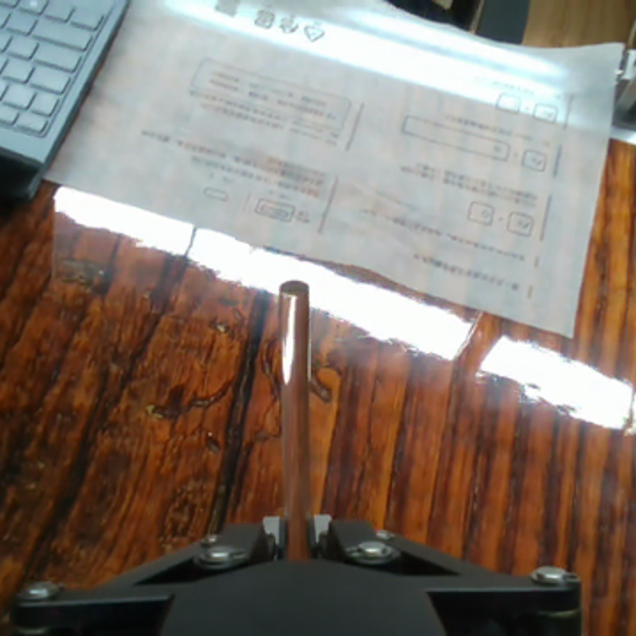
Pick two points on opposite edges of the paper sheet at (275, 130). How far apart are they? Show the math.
True size ≈ 34.2 cm
Opposite edges: (90, 96), (597, 191)
Size in pixels = √((597 - 90)² + (191 - 96)²) = 516 px
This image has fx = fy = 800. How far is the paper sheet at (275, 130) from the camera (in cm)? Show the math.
Depth = focal length × true size / size in pixels = 800 × 34.2 / 516 = 53.0 cm
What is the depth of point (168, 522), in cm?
42.0
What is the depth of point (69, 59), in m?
0.52
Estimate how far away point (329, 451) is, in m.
0.44
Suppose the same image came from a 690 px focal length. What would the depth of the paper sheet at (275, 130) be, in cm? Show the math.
Depth = focal length × true size / size in pixels = 690 × 34.2 / 516 = 45.7 cm
